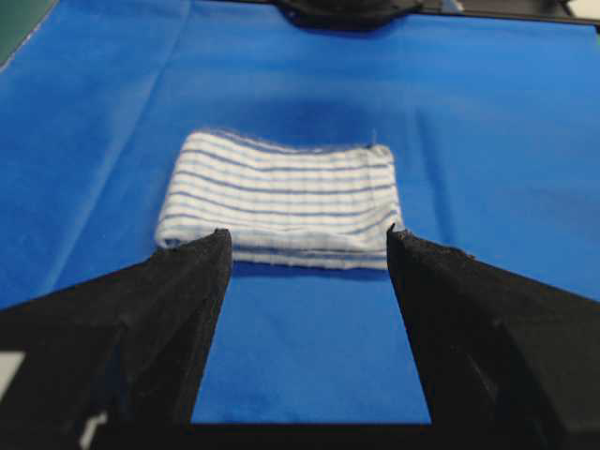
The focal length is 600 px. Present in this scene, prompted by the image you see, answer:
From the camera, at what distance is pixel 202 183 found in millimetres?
486

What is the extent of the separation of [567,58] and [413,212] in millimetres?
369

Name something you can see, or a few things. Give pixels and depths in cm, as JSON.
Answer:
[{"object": "blue towel", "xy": [282, 201], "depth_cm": 49.3}]

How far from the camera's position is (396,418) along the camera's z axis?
358 mm

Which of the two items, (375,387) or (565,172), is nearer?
(375,387)

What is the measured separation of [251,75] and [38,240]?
0.305 meters

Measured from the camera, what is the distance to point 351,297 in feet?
1.396

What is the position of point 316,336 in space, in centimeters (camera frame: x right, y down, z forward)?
(1.8, 7.7, 39.9)

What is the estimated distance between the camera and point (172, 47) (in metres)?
0.700

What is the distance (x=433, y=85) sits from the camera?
65.3 cm

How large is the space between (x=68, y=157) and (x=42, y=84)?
0.140 m

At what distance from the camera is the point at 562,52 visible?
725mm

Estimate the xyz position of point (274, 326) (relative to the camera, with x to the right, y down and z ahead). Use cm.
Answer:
(-1.1, 7.2, 40.4)

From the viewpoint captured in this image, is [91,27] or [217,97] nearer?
[217,97]

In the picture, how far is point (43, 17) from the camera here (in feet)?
2.452

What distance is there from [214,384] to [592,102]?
514 millimetres

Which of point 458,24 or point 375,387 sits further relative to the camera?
point 458,24

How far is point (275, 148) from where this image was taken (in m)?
0.541
